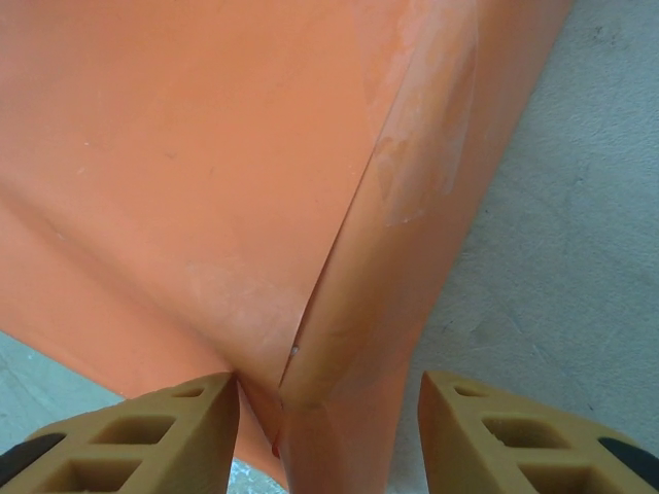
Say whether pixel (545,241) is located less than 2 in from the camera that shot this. No
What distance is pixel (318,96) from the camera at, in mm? 78 mm
